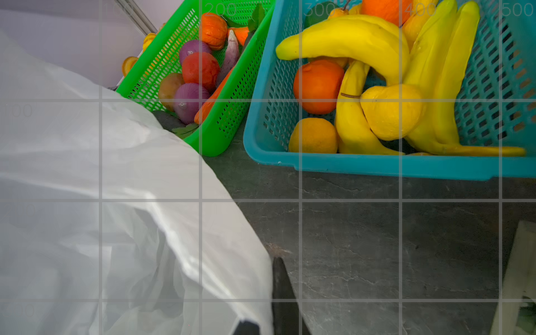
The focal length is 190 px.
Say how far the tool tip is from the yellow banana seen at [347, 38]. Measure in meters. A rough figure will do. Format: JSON {"answer_m": 0.21}
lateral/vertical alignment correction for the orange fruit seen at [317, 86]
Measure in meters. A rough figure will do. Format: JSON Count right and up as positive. {"right_m": 0.07, "up_m": 0.06}
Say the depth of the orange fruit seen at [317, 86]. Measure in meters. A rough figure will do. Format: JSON {"answer_m": 0.25}
